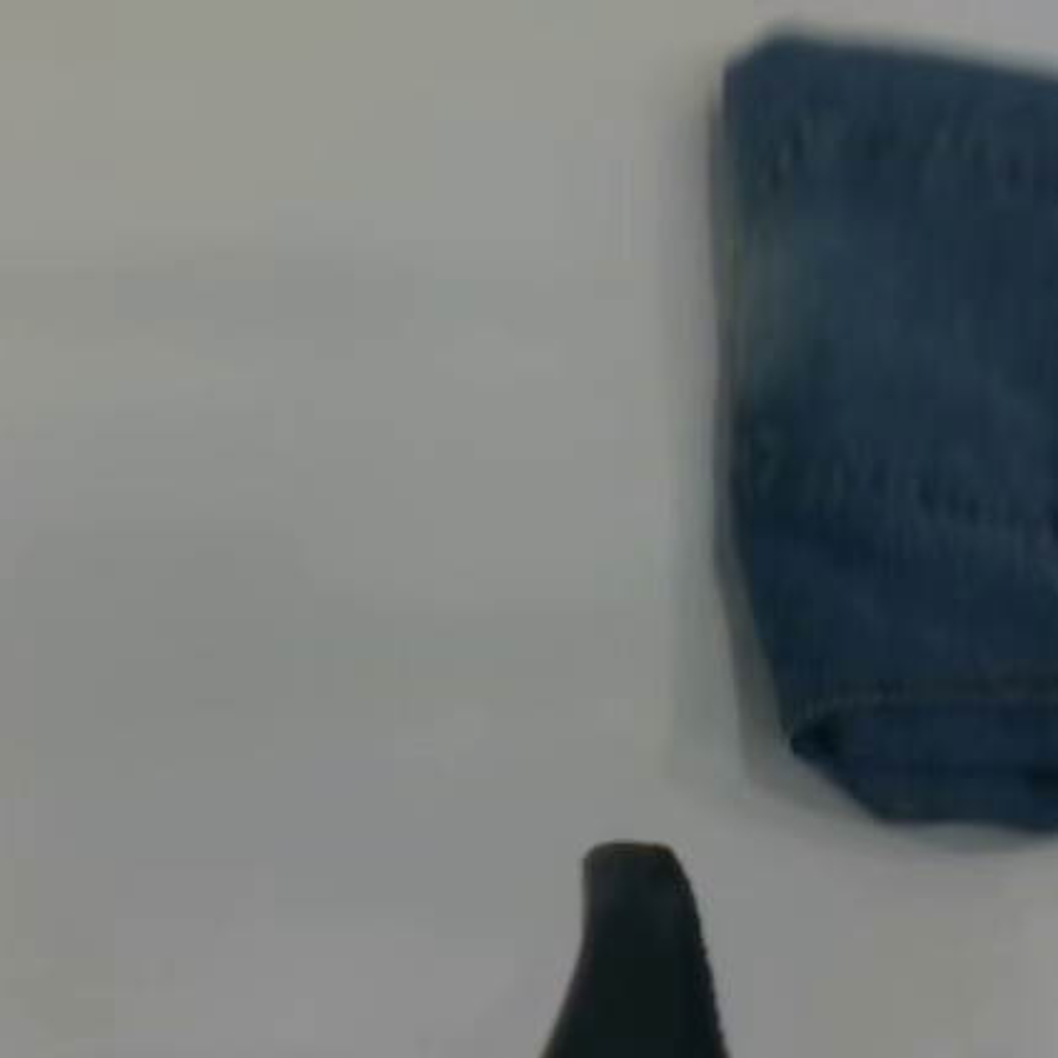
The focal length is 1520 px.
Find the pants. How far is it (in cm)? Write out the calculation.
Position in the image: (984, 450)
Endpoints: (974, 63), (974, 822)
Span in the image = 822 - 63 = 759 px
Real span ~ 23.4 cm
Distance = focal length * real span / span in the image = 1520 * 23.4 / 759 = 46.9 cm
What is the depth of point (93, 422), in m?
0.44
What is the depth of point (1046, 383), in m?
0.46
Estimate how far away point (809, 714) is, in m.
0.41
